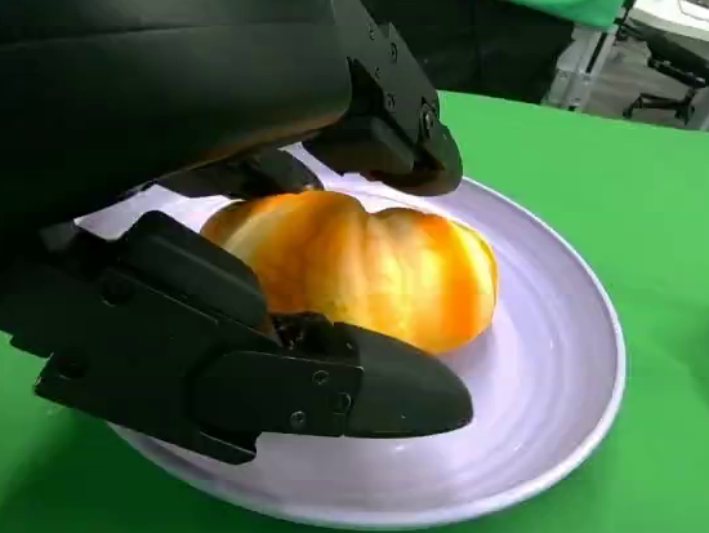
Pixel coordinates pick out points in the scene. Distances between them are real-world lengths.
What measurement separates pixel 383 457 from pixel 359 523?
3.9cm

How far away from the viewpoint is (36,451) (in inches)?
5.28

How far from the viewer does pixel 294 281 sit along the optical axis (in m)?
0.138

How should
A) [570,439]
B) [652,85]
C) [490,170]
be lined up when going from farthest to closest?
[652,85] > [490,170] > [570,439]

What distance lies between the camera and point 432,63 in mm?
855

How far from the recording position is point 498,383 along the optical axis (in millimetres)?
177

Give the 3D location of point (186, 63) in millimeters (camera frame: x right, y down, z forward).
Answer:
(-21, -25, 63)

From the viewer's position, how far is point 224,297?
0.298ft

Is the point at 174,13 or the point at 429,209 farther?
the point at 429,209

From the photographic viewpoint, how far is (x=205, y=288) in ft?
0.292

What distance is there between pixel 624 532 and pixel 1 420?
176 mm

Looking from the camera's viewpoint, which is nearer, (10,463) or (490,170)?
(10,463)

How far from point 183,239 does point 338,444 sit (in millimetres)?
86

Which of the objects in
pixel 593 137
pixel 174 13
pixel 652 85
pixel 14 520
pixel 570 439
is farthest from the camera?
pixel 652 85

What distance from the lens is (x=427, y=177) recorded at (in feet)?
0.501

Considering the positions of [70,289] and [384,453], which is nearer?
[70,289]

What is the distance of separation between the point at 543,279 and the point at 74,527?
7.12 inches

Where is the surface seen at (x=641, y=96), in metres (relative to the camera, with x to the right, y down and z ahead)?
(1.928, -1.150, 3.336)

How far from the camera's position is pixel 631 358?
0.676 ft

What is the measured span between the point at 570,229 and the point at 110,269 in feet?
0.873

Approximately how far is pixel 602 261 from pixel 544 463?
0.157 m

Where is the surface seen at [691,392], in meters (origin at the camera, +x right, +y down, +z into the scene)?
(0.131, 0.049, 0.195)

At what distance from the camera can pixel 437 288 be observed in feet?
0.493
